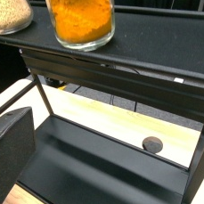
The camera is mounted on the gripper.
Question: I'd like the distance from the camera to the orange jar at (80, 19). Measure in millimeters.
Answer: I'd say 161 millimeters.

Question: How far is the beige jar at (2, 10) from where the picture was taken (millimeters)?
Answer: Roughly 223 millimeters.

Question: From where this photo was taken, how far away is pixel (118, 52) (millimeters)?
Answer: Roughly 173 millimeters from the viewpoint.

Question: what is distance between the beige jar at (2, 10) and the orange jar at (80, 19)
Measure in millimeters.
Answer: Best guess: 121 millimeters.

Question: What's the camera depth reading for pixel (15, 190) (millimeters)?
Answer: It's roughly 391 millimeters from the lens.

